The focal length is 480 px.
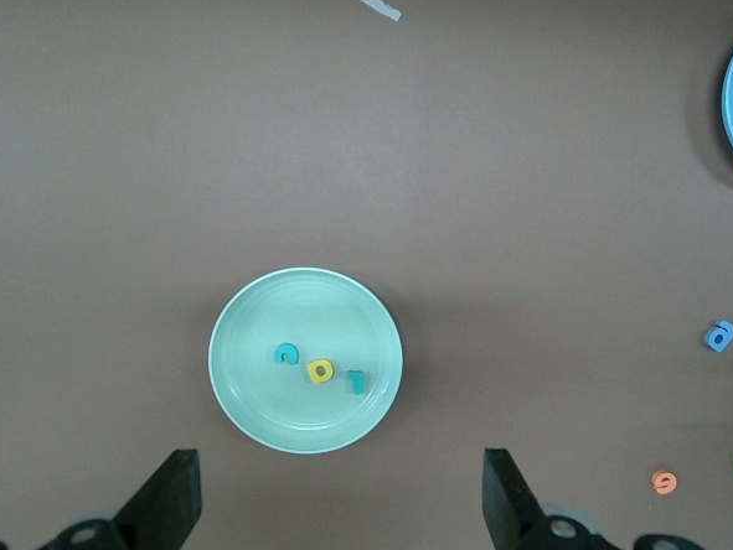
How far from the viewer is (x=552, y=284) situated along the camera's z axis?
51.6 centimetres

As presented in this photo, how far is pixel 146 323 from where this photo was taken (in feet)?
1.67

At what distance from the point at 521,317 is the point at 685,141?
254 millimetres

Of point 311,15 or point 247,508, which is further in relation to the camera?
point 247,508

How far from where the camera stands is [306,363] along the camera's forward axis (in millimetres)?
514

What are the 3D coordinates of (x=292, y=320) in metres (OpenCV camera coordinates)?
(-0.078, 0.048, 0.507)

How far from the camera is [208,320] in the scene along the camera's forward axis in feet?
1.68

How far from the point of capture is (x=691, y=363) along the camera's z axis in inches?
20.87

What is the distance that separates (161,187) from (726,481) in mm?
712

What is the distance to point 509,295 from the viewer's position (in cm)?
51.6

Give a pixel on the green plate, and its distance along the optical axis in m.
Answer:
[239,385], 0.510 m

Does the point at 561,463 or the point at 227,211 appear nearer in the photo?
the point at 227,211

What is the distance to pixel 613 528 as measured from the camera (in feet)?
1.81

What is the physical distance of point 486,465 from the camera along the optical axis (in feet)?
0.47

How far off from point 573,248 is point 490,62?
0.21m

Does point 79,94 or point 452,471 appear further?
point 452,471

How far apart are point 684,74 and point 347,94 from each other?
351 mm

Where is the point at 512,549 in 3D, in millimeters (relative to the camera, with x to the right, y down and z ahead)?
(35, 65, 112)
